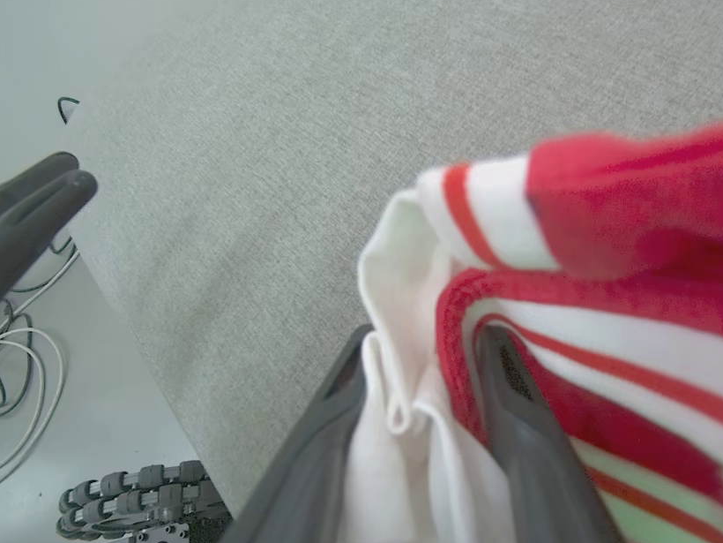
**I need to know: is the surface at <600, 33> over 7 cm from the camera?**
yes

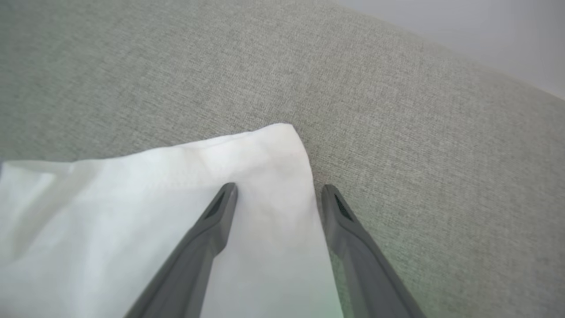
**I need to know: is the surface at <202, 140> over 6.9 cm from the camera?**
yes

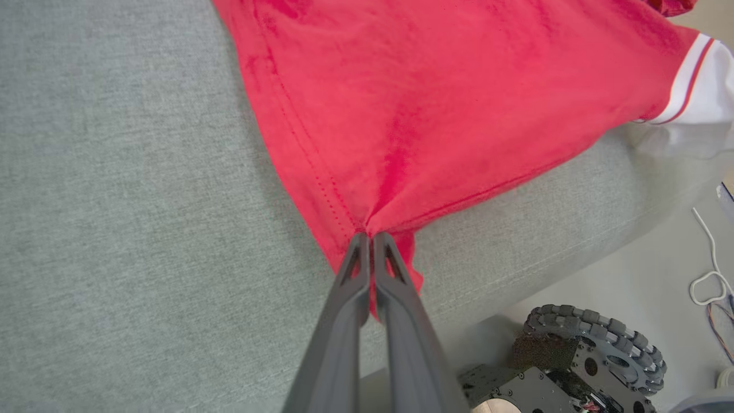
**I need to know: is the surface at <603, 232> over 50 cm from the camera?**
no

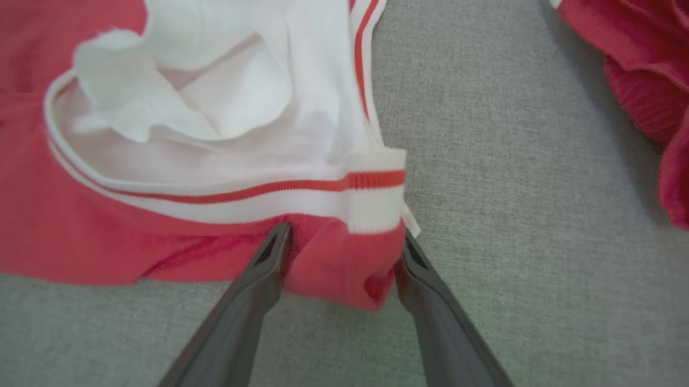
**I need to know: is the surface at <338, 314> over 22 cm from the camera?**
no

